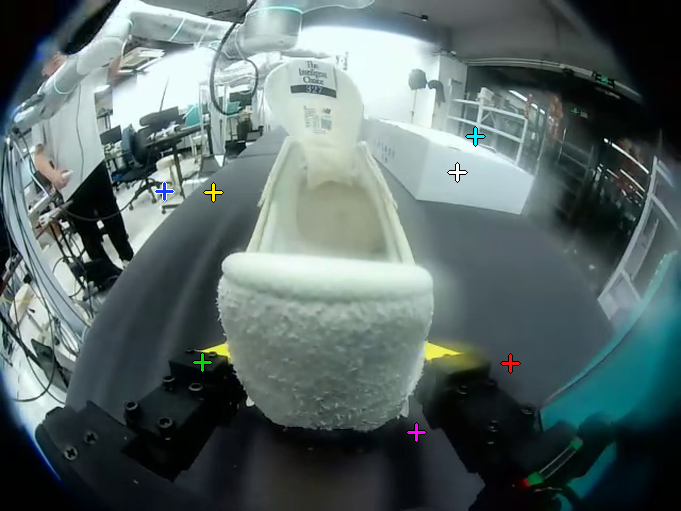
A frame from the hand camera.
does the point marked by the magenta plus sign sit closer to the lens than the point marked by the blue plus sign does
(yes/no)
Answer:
yes
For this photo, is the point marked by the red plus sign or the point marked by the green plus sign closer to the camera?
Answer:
the point marked by the green plus sign
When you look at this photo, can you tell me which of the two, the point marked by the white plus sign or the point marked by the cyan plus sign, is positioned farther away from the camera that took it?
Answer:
the point marked by the cyan plus sign
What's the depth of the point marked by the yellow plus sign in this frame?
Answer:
33.4 cm
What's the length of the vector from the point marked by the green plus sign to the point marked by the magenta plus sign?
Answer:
12.0 cm
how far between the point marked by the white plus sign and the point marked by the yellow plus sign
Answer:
41.1 cm
